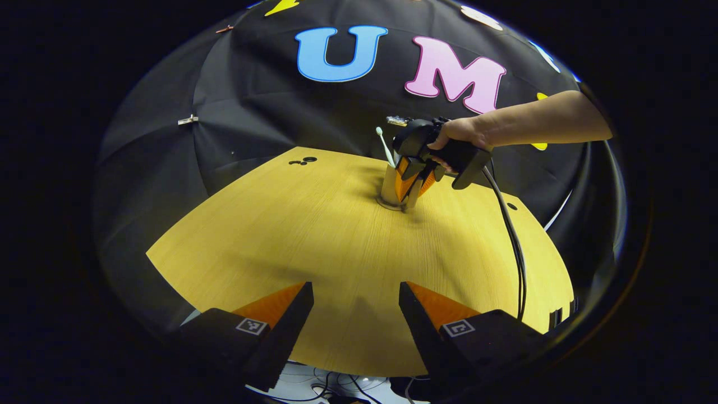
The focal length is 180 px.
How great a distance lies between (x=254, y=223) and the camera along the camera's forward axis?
1.028 ft

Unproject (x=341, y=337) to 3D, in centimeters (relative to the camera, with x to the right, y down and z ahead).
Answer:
(-2.1, 18.6, 16.5)

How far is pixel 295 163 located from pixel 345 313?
21.33 inches

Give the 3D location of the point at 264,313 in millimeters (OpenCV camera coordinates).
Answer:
(-61, 80, 85)

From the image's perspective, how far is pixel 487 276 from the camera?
0.258 meters

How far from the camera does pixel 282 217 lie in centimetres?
34.5

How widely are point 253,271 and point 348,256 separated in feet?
0.526

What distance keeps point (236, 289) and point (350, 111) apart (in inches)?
25.51

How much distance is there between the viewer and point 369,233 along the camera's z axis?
1.135 feet

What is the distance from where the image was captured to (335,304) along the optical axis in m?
0.209

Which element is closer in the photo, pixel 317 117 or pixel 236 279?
pixel 236 279

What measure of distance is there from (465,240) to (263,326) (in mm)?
406

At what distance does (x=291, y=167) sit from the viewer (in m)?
0.547

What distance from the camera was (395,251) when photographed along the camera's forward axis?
310 mm

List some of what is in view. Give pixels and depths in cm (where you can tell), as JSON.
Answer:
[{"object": "cup", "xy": [391, 188], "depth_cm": 41.3}, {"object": "toothbrush", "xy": [387, 150]}, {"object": "tabletop", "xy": [314, 241], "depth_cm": 30.6}]

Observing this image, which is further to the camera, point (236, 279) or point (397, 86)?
point (397, 86)

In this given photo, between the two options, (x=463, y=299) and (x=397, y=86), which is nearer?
(x=463, y=299)

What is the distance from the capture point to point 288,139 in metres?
0.657
